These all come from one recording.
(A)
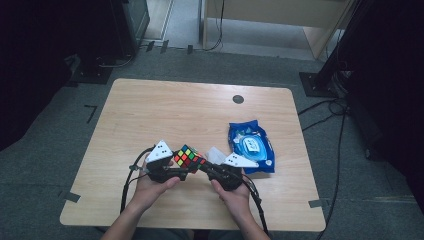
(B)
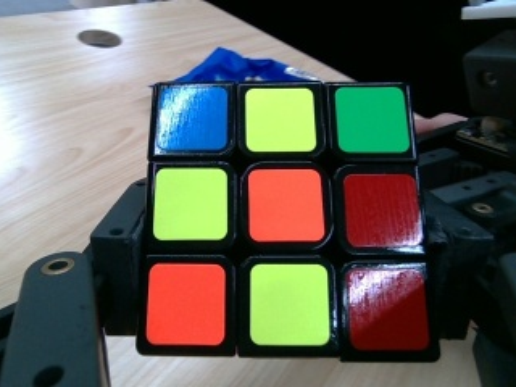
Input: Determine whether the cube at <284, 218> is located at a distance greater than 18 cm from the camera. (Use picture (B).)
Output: No
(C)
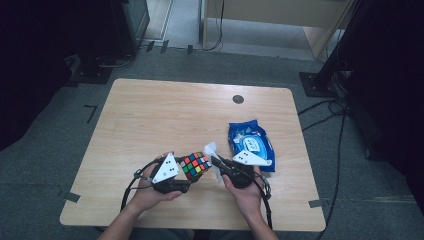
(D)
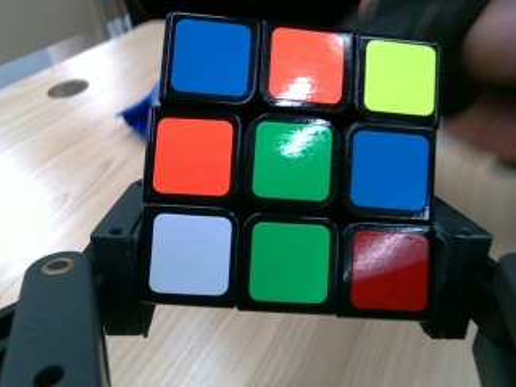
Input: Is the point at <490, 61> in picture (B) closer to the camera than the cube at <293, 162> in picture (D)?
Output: No
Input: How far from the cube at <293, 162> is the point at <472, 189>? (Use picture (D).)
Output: 23.7 cm
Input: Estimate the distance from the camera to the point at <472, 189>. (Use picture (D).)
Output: 26.2 cm
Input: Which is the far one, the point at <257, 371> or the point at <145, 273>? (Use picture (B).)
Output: The point at <257, 371>
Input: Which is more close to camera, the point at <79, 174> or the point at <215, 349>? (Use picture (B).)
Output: The point at <215, 349>
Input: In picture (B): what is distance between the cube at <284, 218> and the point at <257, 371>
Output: 14.0 cm
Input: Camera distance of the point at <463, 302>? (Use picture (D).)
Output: 7.9 cm
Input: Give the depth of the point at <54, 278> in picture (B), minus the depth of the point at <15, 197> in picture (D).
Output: -20.1 cm
